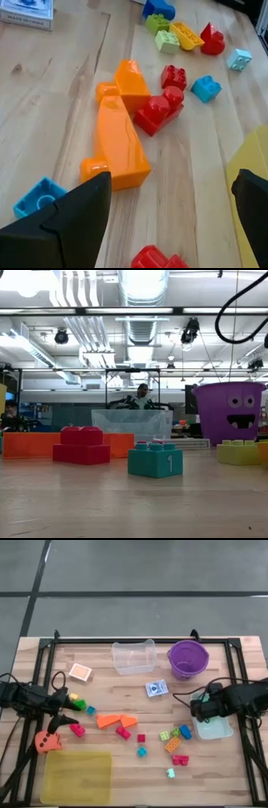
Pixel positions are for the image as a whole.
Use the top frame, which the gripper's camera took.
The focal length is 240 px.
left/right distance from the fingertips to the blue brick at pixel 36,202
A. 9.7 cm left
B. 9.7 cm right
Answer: A.
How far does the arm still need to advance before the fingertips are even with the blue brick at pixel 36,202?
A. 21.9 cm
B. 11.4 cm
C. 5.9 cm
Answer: C.
